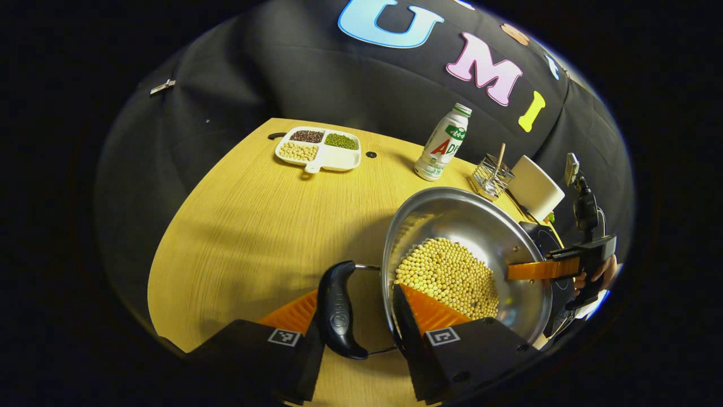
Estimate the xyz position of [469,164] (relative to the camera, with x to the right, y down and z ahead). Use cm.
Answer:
(40.2, -17.7, 57.0)

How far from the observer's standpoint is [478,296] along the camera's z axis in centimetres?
18.3

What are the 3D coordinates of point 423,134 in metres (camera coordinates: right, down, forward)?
(0.231, -0.305, 0.601)

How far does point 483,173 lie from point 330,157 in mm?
417

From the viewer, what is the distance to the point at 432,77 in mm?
421

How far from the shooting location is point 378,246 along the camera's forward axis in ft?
0.722

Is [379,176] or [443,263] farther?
[379,176]

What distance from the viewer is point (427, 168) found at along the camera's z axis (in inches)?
14.22

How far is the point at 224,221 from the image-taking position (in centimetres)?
17.7

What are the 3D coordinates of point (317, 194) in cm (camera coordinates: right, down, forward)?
(-6.4, -2.0, 25.7)

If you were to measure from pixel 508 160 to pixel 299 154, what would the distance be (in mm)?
990

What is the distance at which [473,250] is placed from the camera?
0.243 meters

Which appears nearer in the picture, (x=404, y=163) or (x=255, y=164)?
(x=255, y=164)

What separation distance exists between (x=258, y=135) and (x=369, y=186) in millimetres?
294

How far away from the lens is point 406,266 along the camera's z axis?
7.68 inches

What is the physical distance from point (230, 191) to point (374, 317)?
0.260 m

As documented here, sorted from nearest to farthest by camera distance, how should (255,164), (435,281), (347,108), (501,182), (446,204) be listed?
(435,281)
(446,204)
(255,164)
(501,182)
(347,108)

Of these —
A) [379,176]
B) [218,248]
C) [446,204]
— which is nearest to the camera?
[218,248]

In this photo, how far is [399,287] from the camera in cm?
13.1

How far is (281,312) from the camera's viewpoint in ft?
0.290

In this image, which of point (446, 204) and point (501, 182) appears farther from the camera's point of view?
point (501, 182)

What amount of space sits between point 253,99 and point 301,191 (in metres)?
0.453

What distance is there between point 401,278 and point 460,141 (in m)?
0.312
